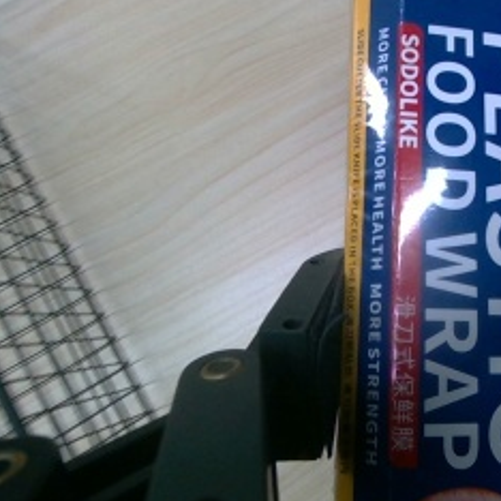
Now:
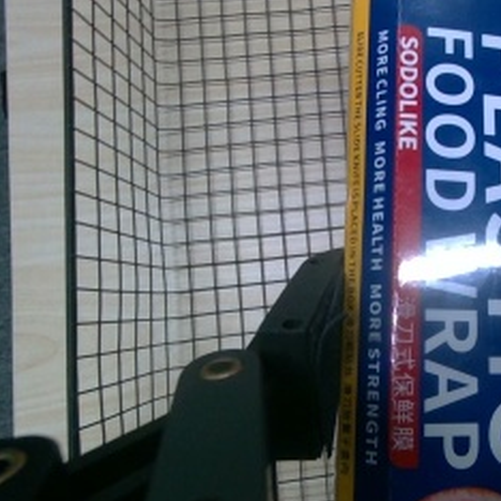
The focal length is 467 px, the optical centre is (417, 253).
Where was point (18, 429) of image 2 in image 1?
out of view
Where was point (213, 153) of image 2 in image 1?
out of view
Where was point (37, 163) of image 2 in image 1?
out of view
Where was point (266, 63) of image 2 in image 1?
out of view
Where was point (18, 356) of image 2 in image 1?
out of view
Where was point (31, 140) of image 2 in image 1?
out of view
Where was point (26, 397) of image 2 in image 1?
out of view
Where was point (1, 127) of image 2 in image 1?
out of view
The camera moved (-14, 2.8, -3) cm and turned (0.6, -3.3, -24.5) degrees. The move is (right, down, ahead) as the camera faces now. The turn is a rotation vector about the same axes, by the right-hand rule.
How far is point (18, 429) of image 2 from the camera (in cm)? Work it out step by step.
Same point in image 1: out of view, so can't triangulate
Estimated depth ≈ 23.8 cm
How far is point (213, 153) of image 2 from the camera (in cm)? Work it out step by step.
Same point in image 1: out of view, so can't triangulate
Estimated depth ≈ 25.9 cm
